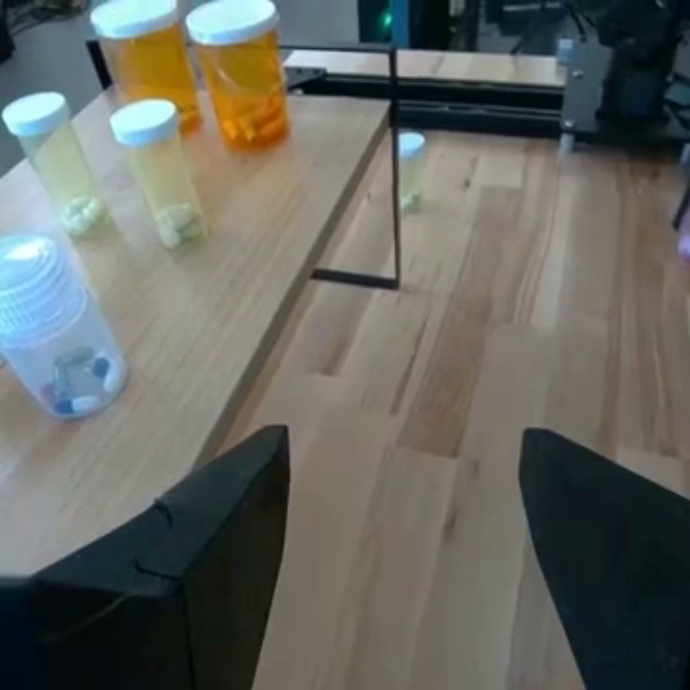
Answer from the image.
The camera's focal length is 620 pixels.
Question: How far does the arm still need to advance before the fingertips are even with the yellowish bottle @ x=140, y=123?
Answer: 0.167 meters

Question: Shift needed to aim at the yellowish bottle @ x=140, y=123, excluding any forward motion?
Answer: left: 0.099 meters and up: 0.056 meters

